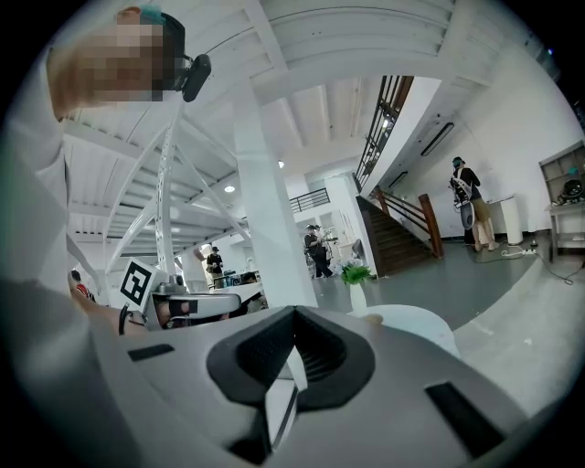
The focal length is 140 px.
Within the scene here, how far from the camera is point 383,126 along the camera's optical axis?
2.576 meters

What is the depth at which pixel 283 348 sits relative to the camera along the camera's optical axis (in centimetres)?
8.0

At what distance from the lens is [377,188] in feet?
13.134

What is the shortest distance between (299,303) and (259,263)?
0.283 metres

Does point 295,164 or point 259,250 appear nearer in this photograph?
point 259,250

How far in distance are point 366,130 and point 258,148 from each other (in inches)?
211.62

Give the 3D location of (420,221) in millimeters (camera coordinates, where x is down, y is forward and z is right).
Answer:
(-339, 2493, 2871)

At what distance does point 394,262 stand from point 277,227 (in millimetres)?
2714

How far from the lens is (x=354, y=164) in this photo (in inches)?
211.85

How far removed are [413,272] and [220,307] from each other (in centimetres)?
274.2

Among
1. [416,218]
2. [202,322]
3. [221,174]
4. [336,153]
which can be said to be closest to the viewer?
[202,322]

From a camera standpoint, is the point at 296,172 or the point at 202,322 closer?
the point at 202,322

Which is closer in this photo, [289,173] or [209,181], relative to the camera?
[209,181]

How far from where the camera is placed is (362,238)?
2.389 meters

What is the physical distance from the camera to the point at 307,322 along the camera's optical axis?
0.082 m

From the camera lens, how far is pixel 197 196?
40.35 inches

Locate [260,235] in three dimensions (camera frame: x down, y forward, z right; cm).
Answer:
(-0.6, 70.1, -17.4)

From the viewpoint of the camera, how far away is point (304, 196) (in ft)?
19.105

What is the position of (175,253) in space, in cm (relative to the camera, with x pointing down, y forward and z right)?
(16.2, 106.3, -111.7)

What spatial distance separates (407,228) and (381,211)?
3.201ft

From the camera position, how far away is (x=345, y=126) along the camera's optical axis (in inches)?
174.67

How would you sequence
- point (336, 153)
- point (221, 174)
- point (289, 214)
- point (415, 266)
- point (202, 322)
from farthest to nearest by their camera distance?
point (336, 153)
point (415, 266)
point (221, 174)
point (289, 214)
point (202, 322)

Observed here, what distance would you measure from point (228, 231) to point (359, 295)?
2.932 ft
